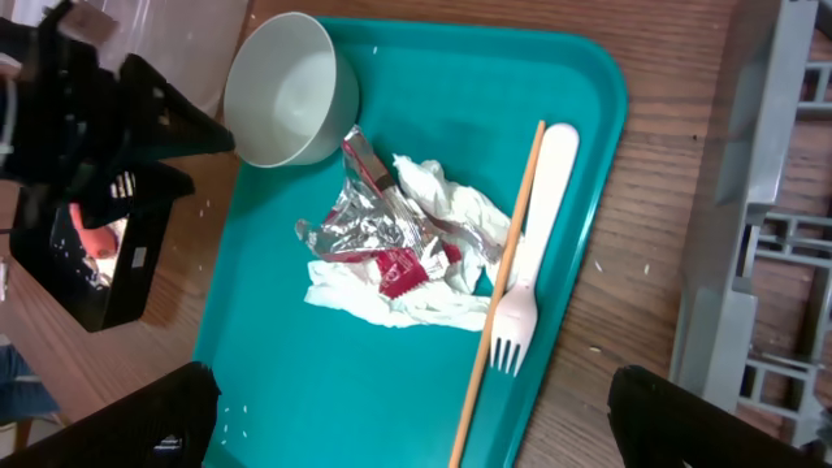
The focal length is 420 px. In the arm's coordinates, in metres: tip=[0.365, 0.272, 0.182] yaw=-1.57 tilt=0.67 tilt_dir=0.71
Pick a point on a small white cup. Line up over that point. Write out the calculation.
Small white cup: at (293, 85)
Going straight down, the gripper lands at: (549, 309)
Error right in the picture ≈ -0.216 m
Error up in the picture ≈ 0.181 m
Picture right, in the arm's axes = (cos(yaw), sin(yaw)) = (cos(-1.57), sin(-1.57)) = (0.001, -1.000)
Picture up, in the arm's axes = (-sin(yaw), cos(yaw)) = (1.000, 0.001)
Move = error right · picture right + error up · picture up = -0.216 · (0.001, -1.000) + 0.181 · (1.000, 0.001) = (0.181, 0.216) m
Goal = tip + move = (0.365, 0.272) + (0.181, 0.216) = (0.546, 0.488) m
Length of the move = √(0.181² + 0.216²) = 0.282 m
Already lined up (within 0.02 m)? 0.282 ≥ 0.02, so no
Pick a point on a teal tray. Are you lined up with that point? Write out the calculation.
Teal tray: at (347, 385)
Going straight down, the gripper lands at: (549, 309)
Error right in the picture ≈ -0.156 m
Error up in the picture ≈ -0.070 m
Picture right, in the arm's axes = (cos(yaw), sin(yaw)) = (cos(-1.57), sin(-1.57)) = (0.001, -1.000)
Picture up, in the arm's axes = (-sin(yaw), cos(yaw)) = (1.000, 0.001)
Move = error right · picture right + error up · picture up = -0.156 · (0.001, -1.000) + (-0.070) · (1.000, 0.001) = (-0.070, 0.156) m
Goal = tip + move = (0.365, 0.272) + (-0.070, 0.156) = (0.295, 0.428) m
Length of the move = √((-0.070)² + 0.156²) = 0.171 m
Lined up (within 0.02 m)? 0.171 ≥ 0.02, so no
